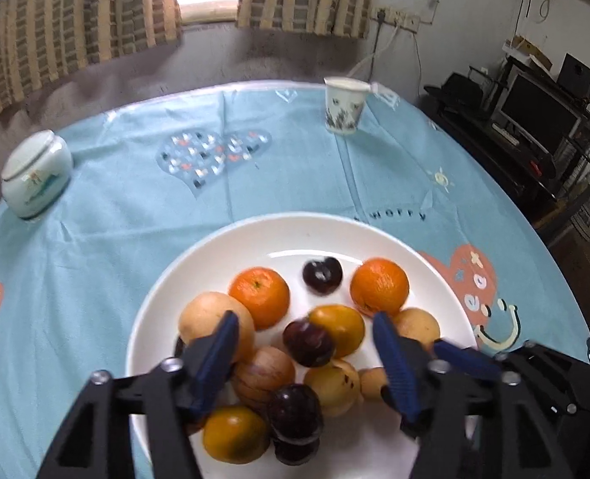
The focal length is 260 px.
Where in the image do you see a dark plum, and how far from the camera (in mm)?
(308, 344), 134 mm

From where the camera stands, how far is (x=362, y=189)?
0.308 m

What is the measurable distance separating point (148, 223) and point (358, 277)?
0.715 feet

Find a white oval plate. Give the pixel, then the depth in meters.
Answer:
(390, 240), 0.216 meters

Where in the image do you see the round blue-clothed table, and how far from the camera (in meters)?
(135,215), 0.254 meters

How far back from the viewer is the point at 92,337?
0.164 m

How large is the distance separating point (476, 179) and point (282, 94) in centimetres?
38.7

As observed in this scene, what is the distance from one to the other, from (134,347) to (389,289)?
0.599 ft

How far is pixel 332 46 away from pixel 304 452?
115.0cm

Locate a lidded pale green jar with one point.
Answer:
[35,174]

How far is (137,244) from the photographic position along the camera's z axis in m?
0.231

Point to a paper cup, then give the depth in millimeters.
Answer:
[344,106], 355 millimeters

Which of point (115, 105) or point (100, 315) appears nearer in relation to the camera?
point (100, 315)

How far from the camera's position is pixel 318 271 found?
0.199 meters

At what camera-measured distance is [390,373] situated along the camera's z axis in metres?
0.089

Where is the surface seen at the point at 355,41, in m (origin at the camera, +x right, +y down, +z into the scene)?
(0.233, -0.807, 0.814)

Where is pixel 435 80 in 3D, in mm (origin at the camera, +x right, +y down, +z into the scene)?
(698, -812, 999)

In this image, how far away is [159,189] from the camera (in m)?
0.283

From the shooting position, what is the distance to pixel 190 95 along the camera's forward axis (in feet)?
1.460

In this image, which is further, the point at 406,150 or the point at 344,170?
the point at 406,150

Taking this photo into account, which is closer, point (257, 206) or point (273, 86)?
point (257, 206)

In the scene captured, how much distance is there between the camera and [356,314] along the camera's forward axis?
0.556 ft
